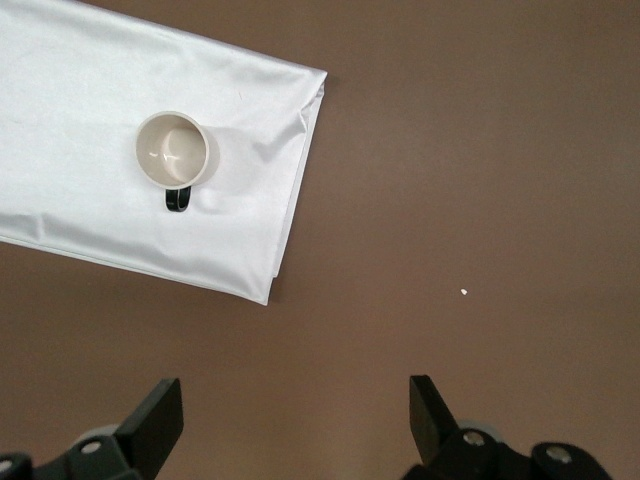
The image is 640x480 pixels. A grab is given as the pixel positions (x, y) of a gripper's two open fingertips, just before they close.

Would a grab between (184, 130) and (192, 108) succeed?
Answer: Yes

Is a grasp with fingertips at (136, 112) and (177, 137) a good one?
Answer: Yes

